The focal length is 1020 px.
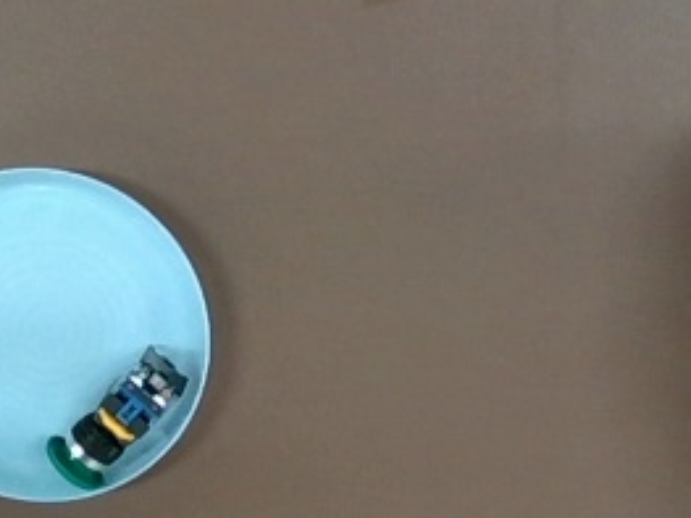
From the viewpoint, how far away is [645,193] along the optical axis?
1.833 feet

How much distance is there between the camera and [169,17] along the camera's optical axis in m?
0.547

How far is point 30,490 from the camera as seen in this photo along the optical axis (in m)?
0.561

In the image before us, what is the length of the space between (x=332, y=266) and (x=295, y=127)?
79 millimetres

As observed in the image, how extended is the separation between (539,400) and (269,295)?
163 mm

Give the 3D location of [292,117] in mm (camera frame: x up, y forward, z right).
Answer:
(77, 554, -28)

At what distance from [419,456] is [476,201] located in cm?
14.8

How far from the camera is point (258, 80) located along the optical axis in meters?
0.552

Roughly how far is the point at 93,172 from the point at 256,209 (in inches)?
3.59

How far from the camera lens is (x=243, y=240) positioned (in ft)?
1.845

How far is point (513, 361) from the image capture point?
22.45 inches

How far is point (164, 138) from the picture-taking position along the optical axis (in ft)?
1.822

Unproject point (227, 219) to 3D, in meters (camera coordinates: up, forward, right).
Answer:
(0.021, 0.561, -0.065)

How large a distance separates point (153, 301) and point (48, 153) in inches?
3.87

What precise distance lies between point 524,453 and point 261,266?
183 mm

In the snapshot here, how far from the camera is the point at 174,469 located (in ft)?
1.894

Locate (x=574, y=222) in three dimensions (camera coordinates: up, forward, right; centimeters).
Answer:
(2.0, 56.1, 12.6)

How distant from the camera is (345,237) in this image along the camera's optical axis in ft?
1.844
